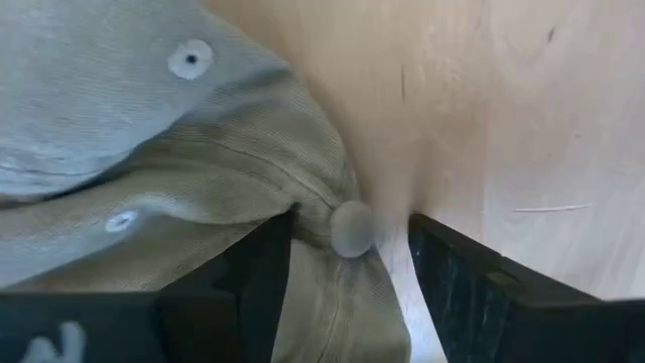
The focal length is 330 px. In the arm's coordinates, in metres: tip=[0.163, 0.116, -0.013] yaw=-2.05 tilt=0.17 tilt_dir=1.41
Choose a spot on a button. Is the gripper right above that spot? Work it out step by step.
Button: at (352, 227)
Going straight down, the gripper lands at: (353, 237)
Error right in the picture ≈ 0.000 m
Error up in the picture ≈ 0.011 m
Picture right, in the arm's axes = (cos(yaw), sin(yaw)) = (cos(-2.05), sin(-2.05)) = (-0.461, -0.887)
Picture up, in the arm's axes = (-sin(yaw), cos(yaw)) = (0.887, -0.461)
Move = error right · picture right + error up · picture up = 0.000 · (-0.461, -0.887) + 0.011 · (0.887, -0.461) = (0.010, -0.005) m
Goal = tip + move = (0.163, 0.116) + (0.010, -0.005) = (0.173, 0.111) m
Length of the move = √(0.010² + (-0.005)²) = 0.011 m
Lined up (within 0.02 m)? 0.011 < 0.02, so yes
